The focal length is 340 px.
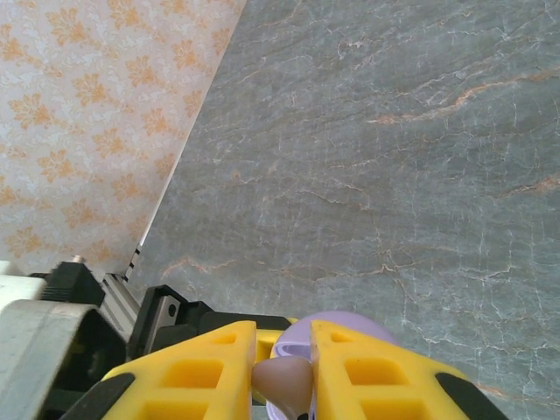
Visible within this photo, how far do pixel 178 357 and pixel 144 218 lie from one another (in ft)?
2.311

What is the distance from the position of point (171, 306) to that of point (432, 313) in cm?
23.1

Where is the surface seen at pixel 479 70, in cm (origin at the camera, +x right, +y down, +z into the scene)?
(19.1, -13.3, 32.9)

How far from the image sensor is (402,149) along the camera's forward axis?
0.359 m

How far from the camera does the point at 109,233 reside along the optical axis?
68.0 cm

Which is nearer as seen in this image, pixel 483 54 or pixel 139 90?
pixel 483 54

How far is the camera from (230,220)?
0.501 metres

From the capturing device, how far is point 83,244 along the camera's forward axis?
2.140ft

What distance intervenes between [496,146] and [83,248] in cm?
68.8

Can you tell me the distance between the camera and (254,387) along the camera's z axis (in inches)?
3.44

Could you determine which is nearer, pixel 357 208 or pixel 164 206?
pixel 357 208

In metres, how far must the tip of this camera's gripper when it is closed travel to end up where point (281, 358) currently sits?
0.006

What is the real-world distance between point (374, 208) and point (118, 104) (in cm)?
50.5

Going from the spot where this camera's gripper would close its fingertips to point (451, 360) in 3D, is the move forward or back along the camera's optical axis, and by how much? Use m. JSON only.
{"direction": "forward", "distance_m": 0.189}

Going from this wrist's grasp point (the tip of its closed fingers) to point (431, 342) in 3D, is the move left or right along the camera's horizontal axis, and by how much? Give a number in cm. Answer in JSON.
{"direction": "right", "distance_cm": 12.8}

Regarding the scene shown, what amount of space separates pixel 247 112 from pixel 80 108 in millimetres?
290

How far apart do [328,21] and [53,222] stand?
571mm

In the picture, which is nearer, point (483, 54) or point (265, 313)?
point (483, 54)

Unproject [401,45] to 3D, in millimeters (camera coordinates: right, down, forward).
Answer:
(136, -188, 394)

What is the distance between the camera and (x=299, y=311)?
38.8cm

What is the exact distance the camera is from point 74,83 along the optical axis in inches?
22.05

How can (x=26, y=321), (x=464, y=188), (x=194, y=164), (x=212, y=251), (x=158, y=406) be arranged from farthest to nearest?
(x=194, y=164) > (x=212, y=251) > (x=464, y=188) > (x=26, y=321) > (x=158, y=406)

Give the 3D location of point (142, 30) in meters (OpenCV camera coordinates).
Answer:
(-0.251, -0.315, 0.603)

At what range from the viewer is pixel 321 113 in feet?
1.455

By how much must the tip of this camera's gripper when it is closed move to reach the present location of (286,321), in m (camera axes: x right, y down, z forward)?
(0.001, 0.015, 0.055)

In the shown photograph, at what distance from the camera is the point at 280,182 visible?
459 mm

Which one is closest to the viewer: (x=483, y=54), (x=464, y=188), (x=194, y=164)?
(x=464, y=188)
